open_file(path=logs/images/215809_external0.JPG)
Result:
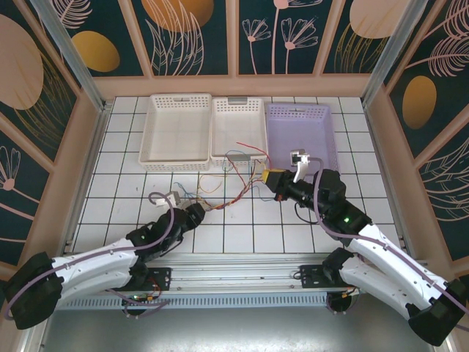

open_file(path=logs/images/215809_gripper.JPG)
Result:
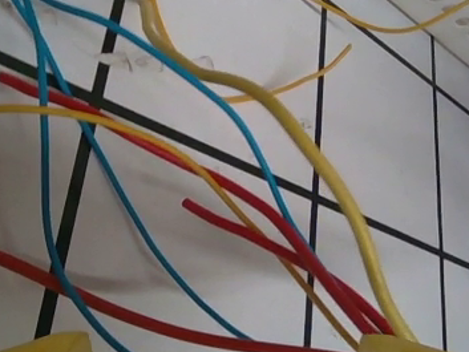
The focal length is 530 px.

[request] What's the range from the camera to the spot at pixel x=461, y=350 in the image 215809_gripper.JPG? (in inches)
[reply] 10.5
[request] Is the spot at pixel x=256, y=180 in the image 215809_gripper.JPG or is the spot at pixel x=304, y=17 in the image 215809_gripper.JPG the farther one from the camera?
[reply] spot at pixel x=304, y=17 in the image 215809_gripper.JPG
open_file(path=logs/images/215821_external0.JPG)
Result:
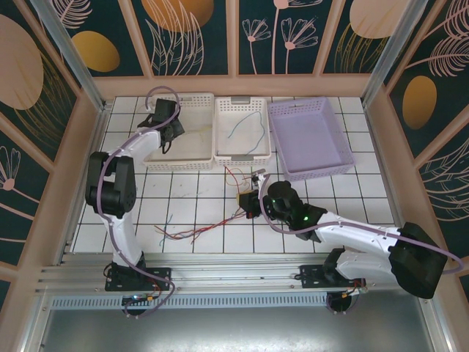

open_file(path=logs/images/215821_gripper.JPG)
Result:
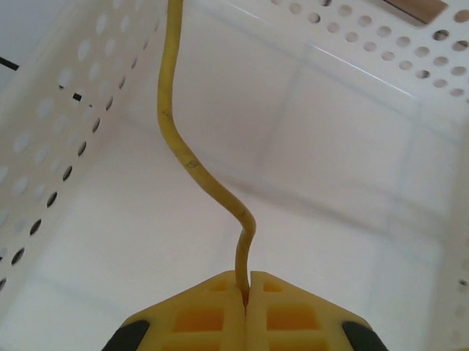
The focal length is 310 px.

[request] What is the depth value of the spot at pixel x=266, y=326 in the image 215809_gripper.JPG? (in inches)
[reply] 7.2
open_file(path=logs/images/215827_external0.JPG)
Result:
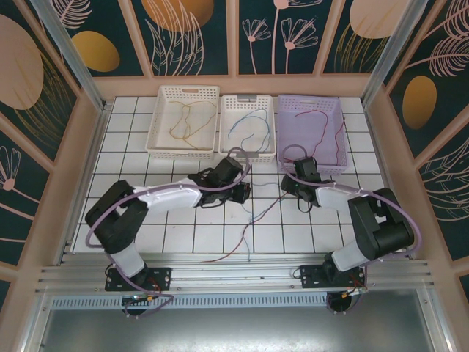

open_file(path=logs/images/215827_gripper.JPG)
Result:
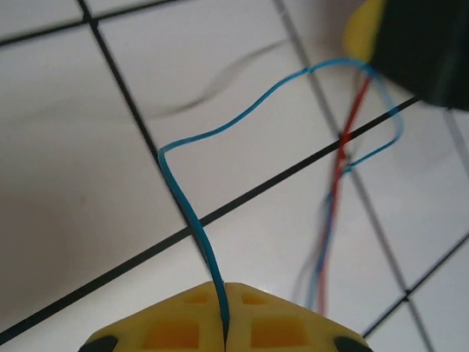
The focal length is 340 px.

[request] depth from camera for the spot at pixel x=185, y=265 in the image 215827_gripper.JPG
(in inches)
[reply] 5.9
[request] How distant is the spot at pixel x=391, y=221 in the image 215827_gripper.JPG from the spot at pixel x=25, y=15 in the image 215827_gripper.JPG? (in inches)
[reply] 8.4
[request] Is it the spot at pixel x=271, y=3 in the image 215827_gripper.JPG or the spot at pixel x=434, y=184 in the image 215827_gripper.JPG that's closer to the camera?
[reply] spot at pixel x=271, y=3 in the image 215827_gripper.JPG
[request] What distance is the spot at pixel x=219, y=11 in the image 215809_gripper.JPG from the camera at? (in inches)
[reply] 7.8
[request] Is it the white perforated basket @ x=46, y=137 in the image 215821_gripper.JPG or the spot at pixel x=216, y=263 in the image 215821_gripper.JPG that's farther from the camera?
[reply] spot at pixel x=216, y=263 in the image 215821_gripper.JPG
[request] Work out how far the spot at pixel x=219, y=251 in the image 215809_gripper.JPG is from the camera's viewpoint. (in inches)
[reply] 6.9
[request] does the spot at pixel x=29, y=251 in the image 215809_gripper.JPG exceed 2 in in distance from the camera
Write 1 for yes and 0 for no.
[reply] 1
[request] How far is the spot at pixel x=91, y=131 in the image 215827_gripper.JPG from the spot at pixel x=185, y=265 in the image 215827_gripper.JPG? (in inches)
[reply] 2.7
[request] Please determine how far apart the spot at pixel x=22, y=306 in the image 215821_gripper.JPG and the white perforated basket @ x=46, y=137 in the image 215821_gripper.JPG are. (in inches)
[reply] 3.5
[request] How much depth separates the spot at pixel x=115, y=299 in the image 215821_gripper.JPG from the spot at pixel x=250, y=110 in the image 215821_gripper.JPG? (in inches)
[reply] 1.6
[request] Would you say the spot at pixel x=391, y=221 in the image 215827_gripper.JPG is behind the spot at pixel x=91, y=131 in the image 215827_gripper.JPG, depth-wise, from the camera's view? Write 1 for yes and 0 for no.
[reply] 1
